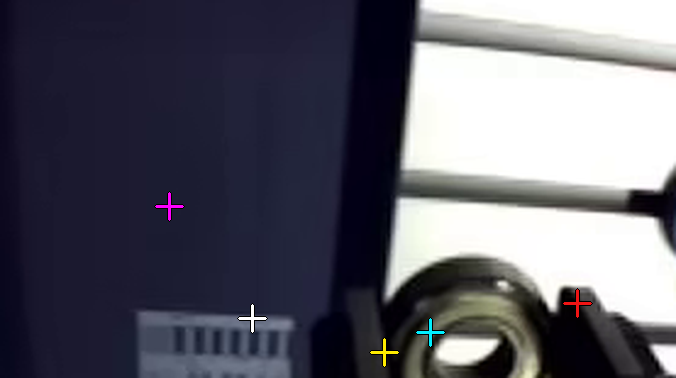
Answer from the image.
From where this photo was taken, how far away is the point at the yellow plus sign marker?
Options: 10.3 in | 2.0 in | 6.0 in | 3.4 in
6.0 in
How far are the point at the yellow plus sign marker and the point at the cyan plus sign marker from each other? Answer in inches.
0.9 in
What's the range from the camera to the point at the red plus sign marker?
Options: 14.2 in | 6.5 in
6.5 in
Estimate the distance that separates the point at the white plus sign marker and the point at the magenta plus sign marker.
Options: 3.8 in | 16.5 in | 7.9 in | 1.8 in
1.8 in
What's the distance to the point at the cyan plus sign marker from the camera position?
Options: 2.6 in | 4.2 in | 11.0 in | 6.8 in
6.8 in
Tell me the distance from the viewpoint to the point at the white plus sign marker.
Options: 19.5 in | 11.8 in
11.8 in
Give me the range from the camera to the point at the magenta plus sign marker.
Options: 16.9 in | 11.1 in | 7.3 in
11.1 in
